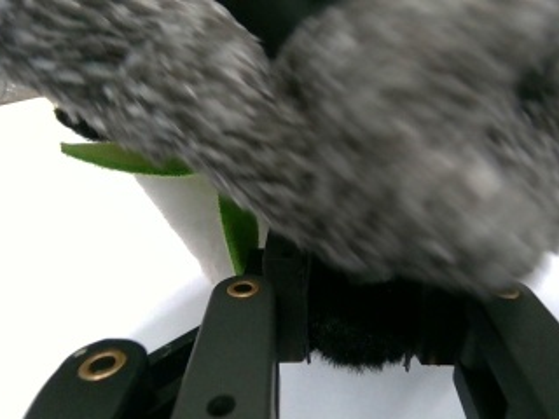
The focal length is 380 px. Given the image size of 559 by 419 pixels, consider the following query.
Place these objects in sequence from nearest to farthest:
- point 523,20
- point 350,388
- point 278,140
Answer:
point 523,20 → point 278,140 → point 350,388

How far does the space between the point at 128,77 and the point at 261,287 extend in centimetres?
5.2

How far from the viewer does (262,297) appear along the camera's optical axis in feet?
0.228

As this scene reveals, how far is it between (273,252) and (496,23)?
0.059 m

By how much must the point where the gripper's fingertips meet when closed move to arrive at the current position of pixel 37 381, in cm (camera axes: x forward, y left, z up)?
(7.5, 13.3, -7.3)

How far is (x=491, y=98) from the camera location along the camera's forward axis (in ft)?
0.209

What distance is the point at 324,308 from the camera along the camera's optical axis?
3.41 inches

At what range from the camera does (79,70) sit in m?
0.085

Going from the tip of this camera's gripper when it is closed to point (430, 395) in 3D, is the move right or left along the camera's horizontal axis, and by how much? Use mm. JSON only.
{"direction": "right", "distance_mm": 62}

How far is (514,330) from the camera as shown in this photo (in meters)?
0.057

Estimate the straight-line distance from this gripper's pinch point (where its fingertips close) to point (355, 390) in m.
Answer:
0.124

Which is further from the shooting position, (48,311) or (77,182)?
(77,182)

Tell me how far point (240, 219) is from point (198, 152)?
27mm

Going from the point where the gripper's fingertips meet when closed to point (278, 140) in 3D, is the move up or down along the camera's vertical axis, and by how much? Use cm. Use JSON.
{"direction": "up", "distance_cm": 2.2}

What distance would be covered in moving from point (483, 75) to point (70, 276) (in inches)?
9.09

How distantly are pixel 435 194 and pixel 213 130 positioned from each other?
0.152 feet

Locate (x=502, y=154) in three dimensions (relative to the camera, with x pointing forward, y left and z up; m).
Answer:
(0.065, -0.040, 0.010)

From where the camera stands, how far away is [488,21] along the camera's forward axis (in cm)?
6.1

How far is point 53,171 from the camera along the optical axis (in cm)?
27.7

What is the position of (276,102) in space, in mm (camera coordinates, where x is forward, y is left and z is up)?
(80, 0, 23)

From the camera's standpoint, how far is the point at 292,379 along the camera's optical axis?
198 mm

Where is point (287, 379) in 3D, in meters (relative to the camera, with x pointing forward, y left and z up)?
(0.197, -0.004, -0.089)

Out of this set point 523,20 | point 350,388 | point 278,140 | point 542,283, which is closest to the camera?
point 523,20

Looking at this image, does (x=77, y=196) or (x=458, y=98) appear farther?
(x=77, y=196)

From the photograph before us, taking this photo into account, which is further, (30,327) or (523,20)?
(30,327)

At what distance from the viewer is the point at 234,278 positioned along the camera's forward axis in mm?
76

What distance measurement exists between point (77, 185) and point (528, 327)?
0.280 m
